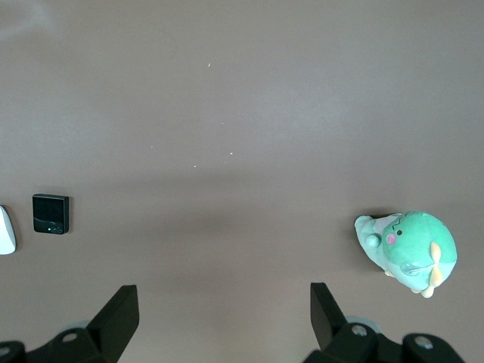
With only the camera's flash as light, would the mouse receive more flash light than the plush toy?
No
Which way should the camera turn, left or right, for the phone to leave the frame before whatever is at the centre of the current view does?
Right
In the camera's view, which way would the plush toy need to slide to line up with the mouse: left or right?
Left
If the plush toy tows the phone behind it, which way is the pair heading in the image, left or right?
Right
